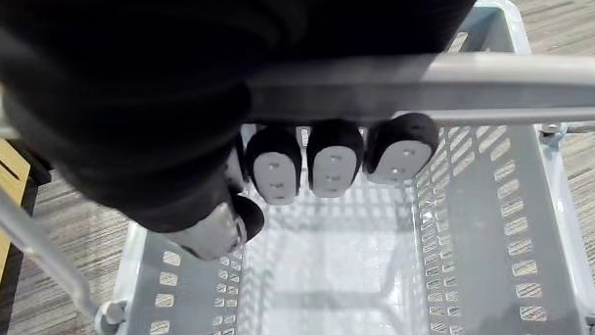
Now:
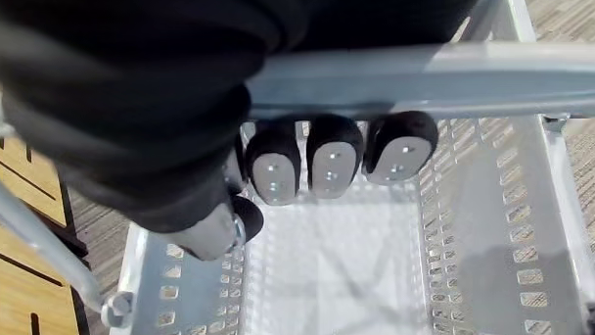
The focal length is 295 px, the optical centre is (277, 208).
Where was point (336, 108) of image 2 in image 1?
moved
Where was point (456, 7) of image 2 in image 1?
on the gripper
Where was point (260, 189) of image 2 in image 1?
on the gripper
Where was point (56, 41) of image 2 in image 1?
on the gripper
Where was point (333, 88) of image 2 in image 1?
moved
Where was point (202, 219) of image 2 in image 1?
on the gripper
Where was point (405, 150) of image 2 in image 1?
on the gripper
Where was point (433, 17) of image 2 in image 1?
on the gripper
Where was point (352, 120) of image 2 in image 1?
on the gripper
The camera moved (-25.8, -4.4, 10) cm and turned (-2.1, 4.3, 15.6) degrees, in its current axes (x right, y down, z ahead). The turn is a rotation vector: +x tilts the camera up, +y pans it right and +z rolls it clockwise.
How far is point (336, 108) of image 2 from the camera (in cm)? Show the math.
Same point in image 1: it moved, so can't triangulate
Depth by eye ≈ 8.7 cm
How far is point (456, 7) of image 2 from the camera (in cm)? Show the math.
Same point in image 1: it moves with the camera, so can't triangulate
Depth by eye ≈ 6.5 cm
